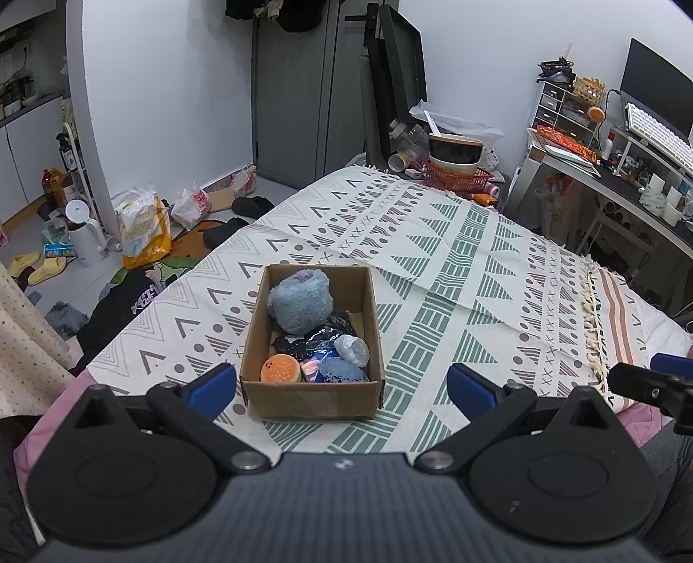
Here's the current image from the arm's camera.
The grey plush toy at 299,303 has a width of 0.089 m.
